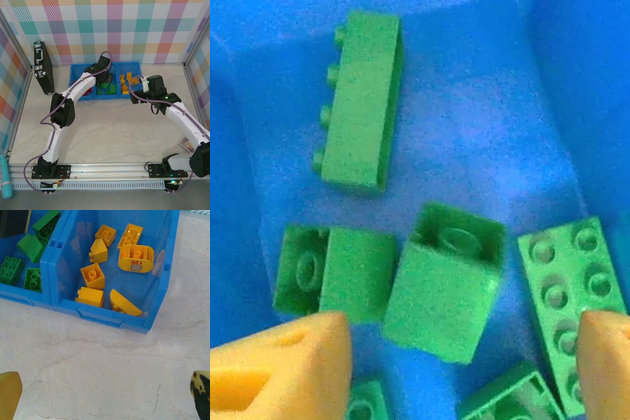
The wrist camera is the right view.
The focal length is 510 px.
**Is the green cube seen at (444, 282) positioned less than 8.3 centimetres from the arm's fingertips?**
yes

